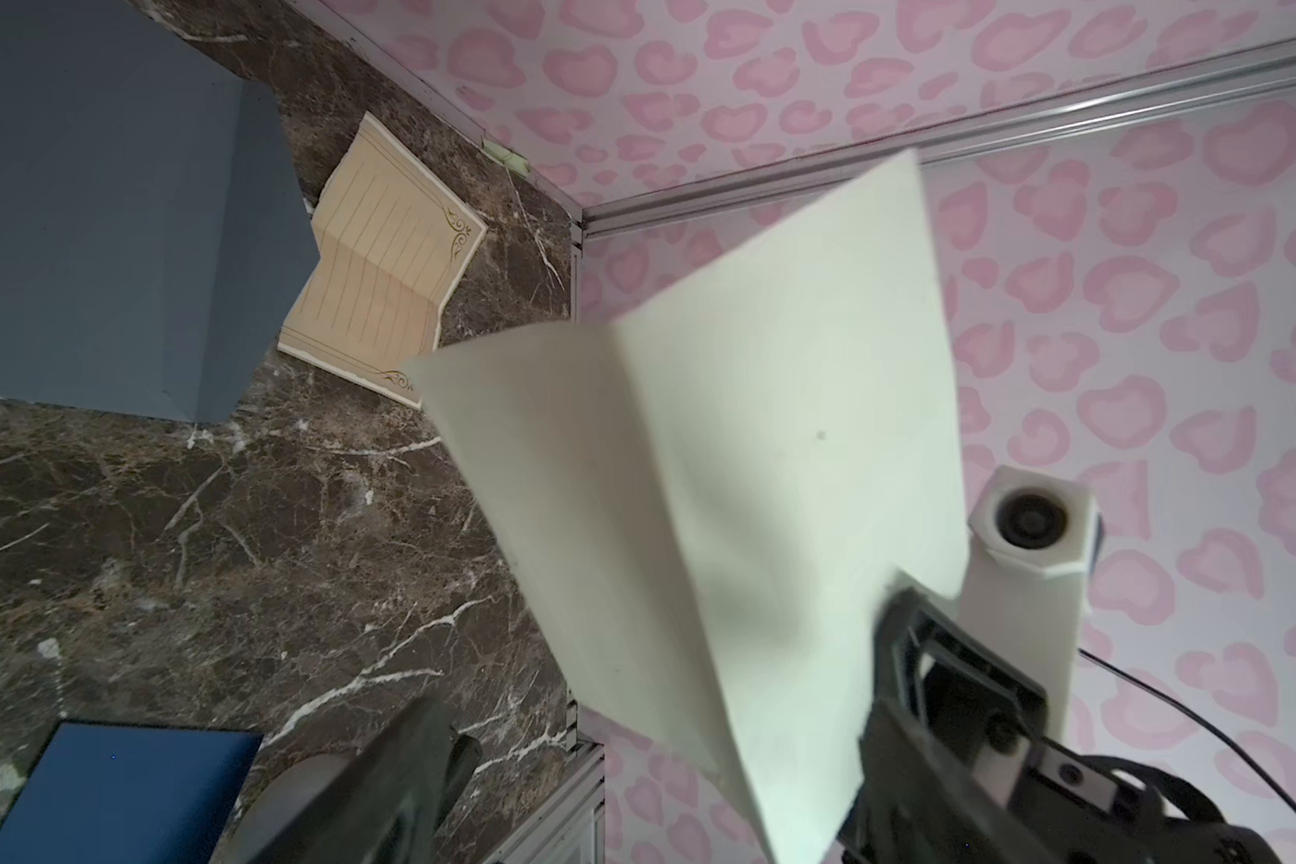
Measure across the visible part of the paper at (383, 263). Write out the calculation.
Actual size: about 18.1 cm
Edges: (341, 375), (422, 164)
Size in the image = sqrt((422 - 341)^2 + (375 - 164)^2) = 226 px
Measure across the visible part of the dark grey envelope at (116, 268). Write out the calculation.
Actual size: about 21.7 cm
Edges: (98, 409), (149, 21)
Size in the image = sqrt((149 - 98)^2 + (409 - 21)^2) = 391 px
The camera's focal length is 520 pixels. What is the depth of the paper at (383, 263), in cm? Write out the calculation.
Depth = focal length * actual size / size in the image = 520 * 18.1 / 226 = 41.6 cm
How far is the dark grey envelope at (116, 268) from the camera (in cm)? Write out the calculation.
Depth = focal length * actual size / size in the image = 520 * 21.7 / 391 = 28.9 cm
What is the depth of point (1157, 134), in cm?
51.7
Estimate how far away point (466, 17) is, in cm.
43.6
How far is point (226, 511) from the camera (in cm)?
34.1
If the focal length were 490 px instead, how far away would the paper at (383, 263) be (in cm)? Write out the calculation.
Depth = focal length * actual size / size in the image = 490 * 18.1 / 226 = 39.2 cm
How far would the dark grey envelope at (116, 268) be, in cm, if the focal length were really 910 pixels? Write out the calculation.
Depth = focal length * actual size / size in the image = 910 * 21.7 / 391 = 50.5 cm
